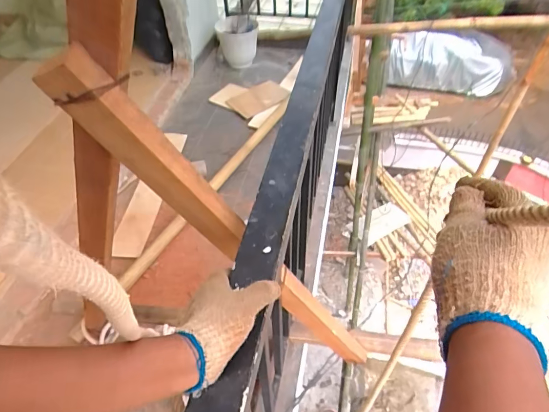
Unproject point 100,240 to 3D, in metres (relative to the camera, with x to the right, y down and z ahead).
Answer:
(-0.350, 0.069, 0.756)

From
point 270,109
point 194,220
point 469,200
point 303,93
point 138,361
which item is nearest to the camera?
point 469,200

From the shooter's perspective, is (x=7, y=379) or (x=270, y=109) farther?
(x=270, y=109)

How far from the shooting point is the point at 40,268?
0.312 ft

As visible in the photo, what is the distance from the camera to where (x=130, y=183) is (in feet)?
6.340

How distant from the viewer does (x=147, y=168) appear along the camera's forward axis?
497 millimetres

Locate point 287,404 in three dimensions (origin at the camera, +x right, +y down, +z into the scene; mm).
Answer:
(39, 588, 1119)

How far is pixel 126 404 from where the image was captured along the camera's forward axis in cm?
34.4

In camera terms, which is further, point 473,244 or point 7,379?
point 7,379

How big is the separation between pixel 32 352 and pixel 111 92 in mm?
277

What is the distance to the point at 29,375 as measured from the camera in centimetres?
32.3

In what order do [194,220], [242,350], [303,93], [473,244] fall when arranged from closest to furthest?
[473,244]
[242,350]
[194,220]
[303,93]

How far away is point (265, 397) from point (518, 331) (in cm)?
94.1

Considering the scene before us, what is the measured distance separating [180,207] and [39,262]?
1.597ft

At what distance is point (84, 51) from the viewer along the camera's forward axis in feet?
1.307

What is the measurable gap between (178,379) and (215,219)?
0.267m

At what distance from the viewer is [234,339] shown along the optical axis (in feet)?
1.256

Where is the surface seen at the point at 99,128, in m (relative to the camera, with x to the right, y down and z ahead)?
(-0.209, -0.092, 0.450)

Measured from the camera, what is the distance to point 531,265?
0.765 feet

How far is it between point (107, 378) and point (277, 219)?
0.964ft

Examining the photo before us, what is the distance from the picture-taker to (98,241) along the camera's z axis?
0.758 m

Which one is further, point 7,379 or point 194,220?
point 194,220

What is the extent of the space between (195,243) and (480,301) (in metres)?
1.475
